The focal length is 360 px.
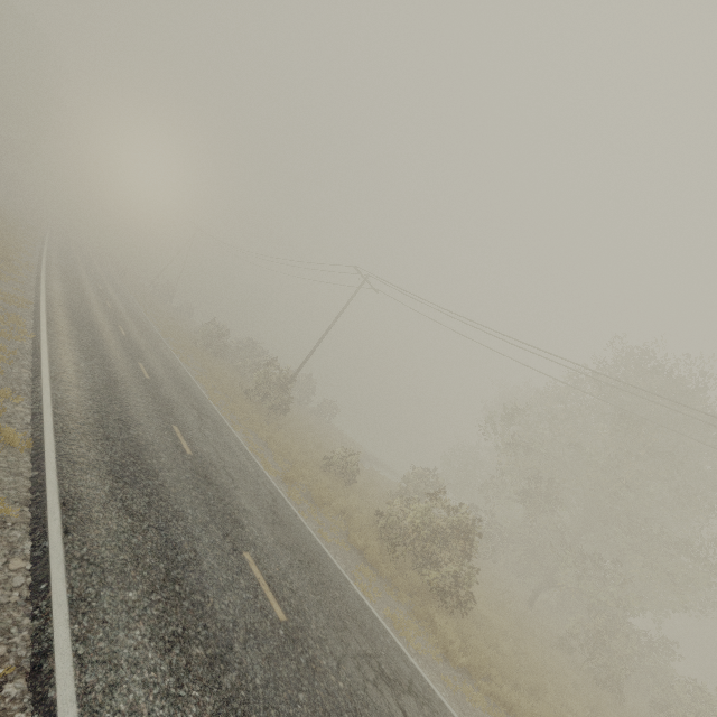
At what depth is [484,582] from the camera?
19.4 meters

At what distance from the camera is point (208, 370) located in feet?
81.2

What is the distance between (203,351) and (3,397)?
23804 millimetres

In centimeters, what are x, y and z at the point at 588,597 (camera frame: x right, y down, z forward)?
(1019, 1059, 1588)

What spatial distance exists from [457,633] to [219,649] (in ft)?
30.4

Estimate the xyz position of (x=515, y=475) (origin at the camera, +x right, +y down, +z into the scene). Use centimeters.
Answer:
(904, 672, 2058)

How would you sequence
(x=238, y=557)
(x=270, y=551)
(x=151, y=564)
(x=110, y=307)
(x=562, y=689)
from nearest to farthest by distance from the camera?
(x=151, y=564) < (x=238, y=557) < (x=270, y=551) < (x=562, y=689) < (x=110, y=307)

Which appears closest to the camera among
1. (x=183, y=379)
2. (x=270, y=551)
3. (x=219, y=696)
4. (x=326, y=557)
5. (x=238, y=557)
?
(x=219, y=696)

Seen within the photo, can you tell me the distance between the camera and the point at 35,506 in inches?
234

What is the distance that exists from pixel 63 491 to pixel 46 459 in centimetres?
99

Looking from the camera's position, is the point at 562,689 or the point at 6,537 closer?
the point at 6,537

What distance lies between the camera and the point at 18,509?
5676 mm

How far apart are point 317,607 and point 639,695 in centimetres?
2046

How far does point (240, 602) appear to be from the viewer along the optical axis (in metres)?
6.55

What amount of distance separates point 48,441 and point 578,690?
18801mm

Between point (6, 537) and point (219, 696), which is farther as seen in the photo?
point (6, 537)

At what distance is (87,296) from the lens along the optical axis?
72.7 feet

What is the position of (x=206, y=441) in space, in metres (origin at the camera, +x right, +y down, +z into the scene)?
(-5.33, 2.93, 12.58)

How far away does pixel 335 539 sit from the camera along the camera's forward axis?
12602mm

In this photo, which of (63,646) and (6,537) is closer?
(63,646)

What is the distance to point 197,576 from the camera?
649 centimetres
